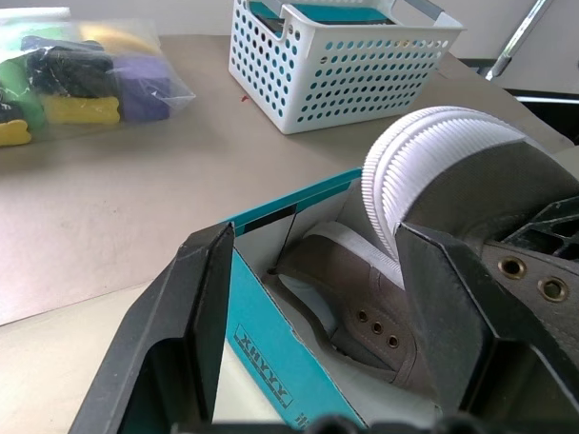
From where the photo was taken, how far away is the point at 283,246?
0.282 m

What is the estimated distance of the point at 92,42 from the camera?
362 millimetres

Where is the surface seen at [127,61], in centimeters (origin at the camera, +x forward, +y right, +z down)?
(36.8, -16.1, -15.5)

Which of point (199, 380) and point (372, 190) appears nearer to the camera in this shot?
point (199, 380)

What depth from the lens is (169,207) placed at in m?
0.333

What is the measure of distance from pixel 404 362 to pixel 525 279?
0.140 metres

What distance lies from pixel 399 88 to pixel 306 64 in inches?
6.96

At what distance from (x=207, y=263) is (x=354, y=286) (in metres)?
0.188

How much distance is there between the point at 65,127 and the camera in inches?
13.93

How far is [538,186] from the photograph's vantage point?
12.8 cm

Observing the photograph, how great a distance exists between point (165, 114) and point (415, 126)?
340 millimetres

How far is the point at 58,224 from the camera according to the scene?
11.55 inches

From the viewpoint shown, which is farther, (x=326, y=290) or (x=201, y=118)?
(x=201, y=118)

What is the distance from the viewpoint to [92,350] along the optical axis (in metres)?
0.237

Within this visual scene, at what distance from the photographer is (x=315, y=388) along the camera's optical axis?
0.183 metres

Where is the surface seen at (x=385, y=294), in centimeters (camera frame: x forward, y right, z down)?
(24.2, 6.1, 5.0)

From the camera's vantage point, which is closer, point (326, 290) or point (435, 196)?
point (435, 196)

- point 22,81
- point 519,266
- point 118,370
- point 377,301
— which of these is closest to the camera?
point 118,370

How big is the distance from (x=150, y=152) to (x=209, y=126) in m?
0.081

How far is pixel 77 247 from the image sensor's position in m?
0.283

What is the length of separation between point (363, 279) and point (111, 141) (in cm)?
28.5

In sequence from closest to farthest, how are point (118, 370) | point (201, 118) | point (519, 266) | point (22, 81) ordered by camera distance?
point (118, 370) < point (519, 266) < point (22, 81) < point (201, 118)

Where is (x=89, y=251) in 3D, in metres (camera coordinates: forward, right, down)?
(0.284, -0.154, 0.027)
